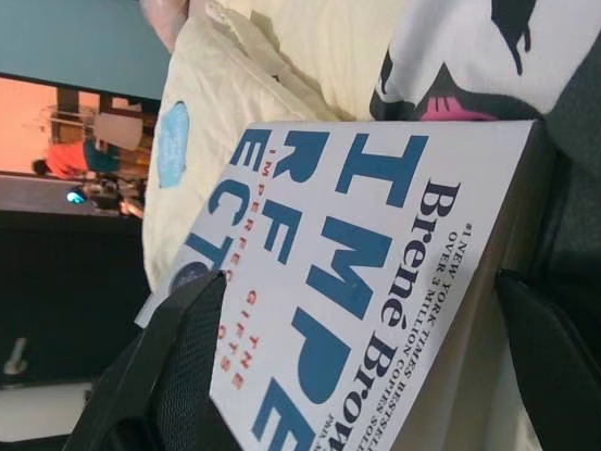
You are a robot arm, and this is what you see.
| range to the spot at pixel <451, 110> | 5.4 inches |
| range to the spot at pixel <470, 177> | 4.4 inches |
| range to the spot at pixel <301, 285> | 6.5 inches |
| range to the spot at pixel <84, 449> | 2.5 inches |
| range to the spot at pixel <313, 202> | 7.0 inches |
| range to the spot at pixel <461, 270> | 4.2 inches |
